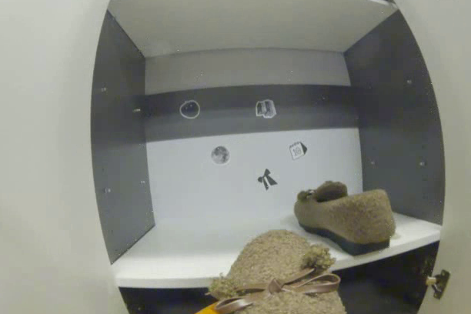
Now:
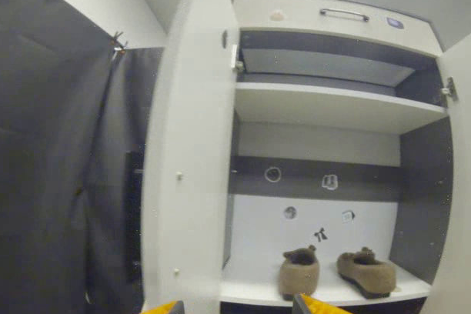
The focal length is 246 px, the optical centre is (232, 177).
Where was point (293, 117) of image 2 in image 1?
[203, 36]
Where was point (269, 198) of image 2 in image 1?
[190, 140]
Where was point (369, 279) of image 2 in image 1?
[350, 222]
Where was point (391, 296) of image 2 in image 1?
[390, 246]
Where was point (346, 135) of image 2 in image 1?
[277, 55]
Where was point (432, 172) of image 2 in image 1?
[396, 76]
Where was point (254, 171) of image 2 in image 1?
[166, 109]
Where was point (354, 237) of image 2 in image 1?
[311, 176]
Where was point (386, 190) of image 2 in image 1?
[341, 113]
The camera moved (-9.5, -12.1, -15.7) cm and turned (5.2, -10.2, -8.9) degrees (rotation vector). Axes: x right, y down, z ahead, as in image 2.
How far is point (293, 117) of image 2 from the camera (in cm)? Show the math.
Match in image 1: (203, 36)
Lens distortion: too large to triangulate
Depth by eye ≈ 63.8 cm
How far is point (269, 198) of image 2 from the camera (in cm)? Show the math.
Match in image 1: (190, 140)
Lens distortion: too large to triangulate
Depth by eye ≈ 71.0 cm
